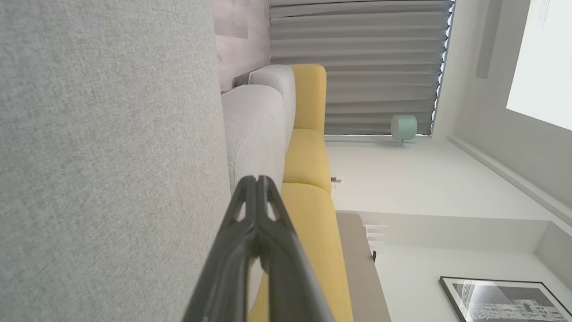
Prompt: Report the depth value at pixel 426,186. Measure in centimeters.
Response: 247.2cm

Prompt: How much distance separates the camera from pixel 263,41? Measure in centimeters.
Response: 290.1cm

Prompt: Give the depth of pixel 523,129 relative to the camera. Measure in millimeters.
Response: 2611mm

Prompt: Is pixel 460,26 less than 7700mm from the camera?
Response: yes

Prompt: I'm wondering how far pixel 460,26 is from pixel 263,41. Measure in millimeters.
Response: 2187mm

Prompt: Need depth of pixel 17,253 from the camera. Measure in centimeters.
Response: 9.5cm

